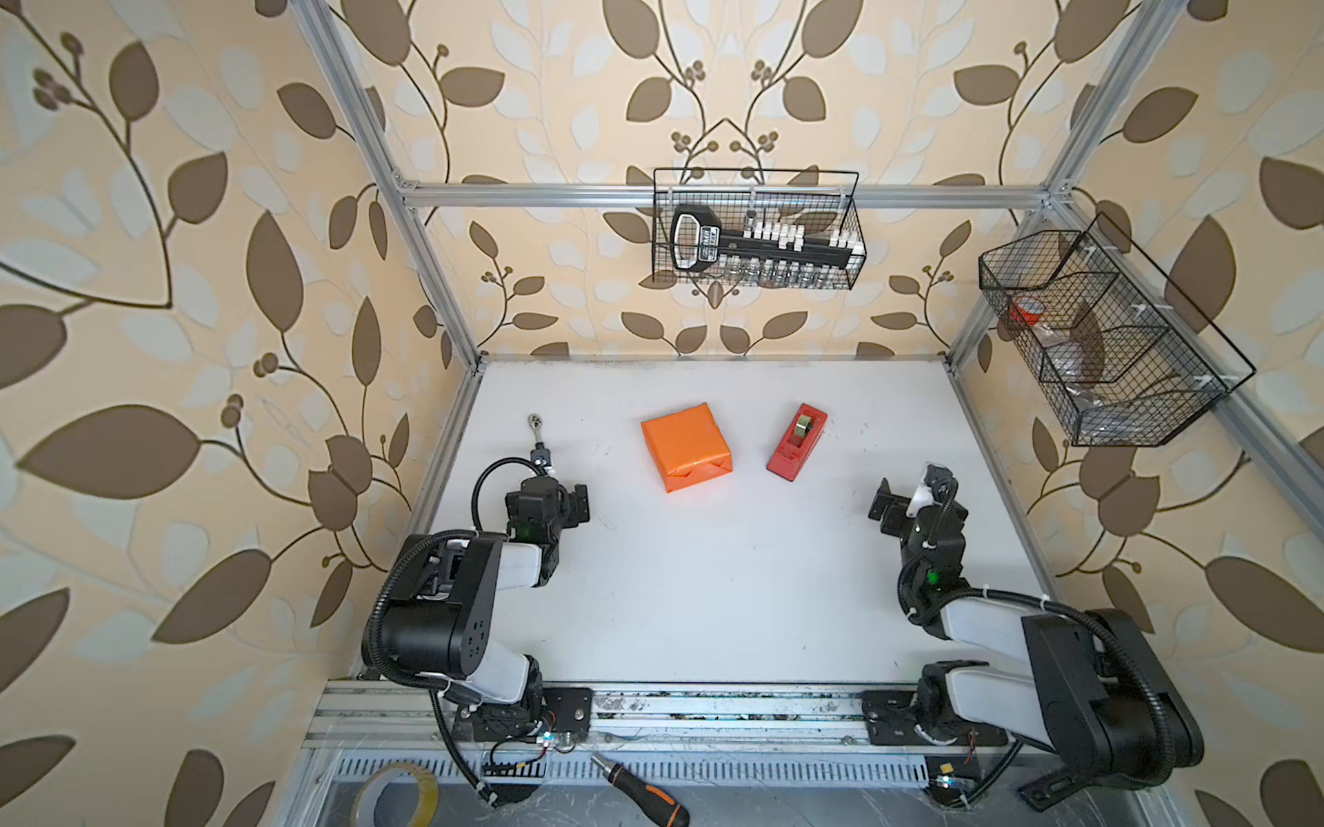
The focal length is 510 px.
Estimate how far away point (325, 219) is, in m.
0.786
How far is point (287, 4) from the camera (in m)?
0.706
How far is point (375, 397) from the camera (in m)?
0.898
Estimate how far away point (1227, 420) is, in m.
0.612
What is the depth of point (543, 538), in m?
0.751
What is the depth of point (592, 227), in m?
1.000
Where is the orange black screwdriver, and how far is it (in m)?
(652, 801), 0.671 m
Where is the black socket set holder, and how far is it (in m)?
(697, 238), 0.852 m
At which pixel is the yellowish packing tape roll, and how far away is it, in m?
(362, 813), 0.652 m
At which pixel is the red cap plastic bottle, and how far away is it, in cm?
(1069, 355), 80.3 cm
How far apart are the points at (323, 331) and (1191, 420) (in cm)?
122.3
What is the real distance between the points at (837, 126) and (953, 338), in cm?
61.1
